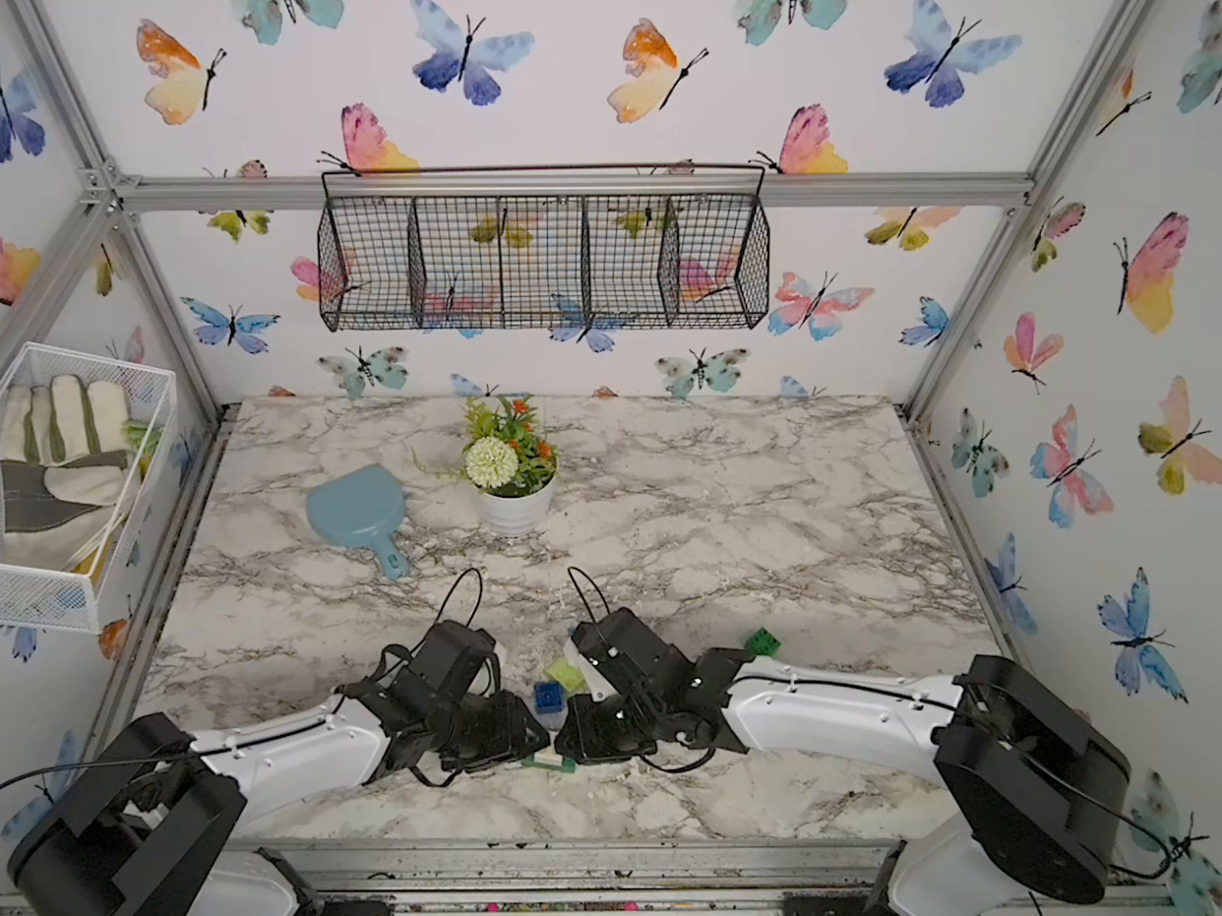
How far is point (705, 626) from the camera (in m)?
0.985
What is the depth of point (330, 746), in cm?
56.2
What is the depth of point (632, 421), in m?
1.229
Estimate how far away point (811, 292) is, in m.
1.107
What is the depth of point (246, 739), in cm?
51.6
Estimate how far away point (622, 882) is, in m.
0.810
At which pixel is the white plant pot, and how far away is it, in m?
(511, 516), 1.034 m
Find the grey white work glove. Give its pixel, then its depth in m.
(72, 473), 0.767 m
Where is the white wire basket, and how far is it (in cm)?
(82, 444), 79.8 cm
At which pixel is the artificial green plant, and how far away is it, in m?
(504, 454), 0.933 m
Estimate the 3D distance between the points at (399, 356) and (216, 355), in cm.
28.9
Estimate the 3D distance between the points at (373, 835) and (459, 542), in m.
0.400
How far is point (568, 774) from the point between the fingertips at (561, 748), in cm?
4.3
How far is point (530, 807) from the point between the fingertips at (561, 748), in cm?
7.4
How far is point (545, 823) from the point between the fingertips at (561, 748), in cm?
8.3
